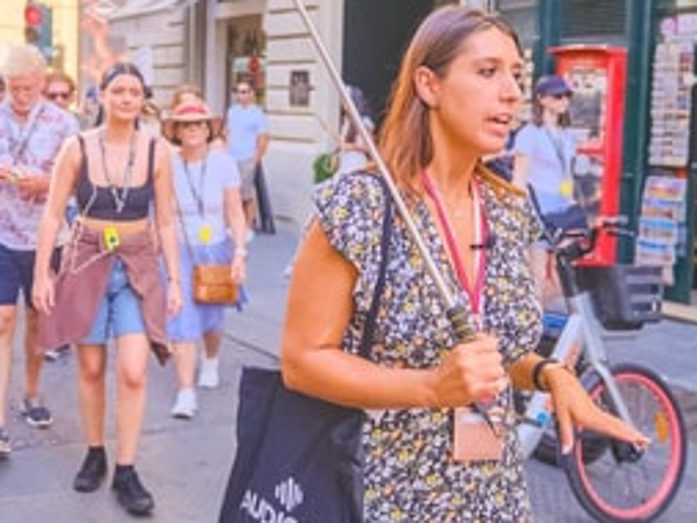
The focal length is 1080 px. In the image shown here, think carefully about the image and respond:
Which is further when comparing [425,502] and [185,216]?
[185,216]

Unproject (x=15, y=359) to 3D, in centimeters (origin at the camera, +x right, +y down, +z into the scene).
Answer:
(-229, 68, 721)

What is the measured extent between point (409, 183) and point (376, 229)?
0.53ft

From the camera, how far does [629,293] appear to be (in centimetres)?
469

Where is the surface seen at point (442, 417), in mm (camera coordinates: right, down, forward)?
(170, 292, 2113)

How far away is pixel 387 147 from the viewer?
7.22ft

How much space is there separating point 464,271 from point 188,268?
14.8 feet

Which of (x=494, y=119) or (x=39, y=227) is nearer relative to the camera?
(x=494, y=119)

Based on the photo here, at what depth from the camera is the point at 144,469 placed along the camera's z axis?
5021 millimetres

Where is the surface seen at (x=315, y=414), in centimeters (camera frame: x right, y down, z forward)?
(-7, 29, 208)

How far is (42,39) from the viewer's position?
25180mm

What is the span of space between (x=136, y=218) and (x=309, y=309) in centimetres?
271

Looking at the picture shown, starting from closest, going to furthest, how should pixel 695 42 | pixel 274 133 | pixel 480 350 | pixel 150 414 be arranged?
pixel 480 350, pixel 150 414, pixel 695 42, pixel 274 133

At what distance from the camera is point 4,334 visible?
5068 millimetres

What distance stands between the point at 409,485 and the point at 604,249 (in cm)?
610

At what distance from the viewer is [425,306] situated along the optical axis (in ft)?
6.76

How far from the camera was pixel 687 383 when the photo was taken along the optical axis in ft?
23.0

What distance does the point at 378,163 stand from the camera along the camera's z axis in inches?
78.6

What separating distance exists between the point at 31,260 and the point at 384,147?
342 centimetres

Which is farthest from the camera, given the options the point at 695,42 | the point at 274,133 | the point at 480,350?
the point at 274,133

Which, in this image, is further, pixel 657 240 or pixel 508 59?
pixel 657 240

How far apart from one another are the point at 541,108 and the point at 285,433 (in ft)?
19.9

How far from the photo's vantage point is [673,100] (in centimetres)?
905
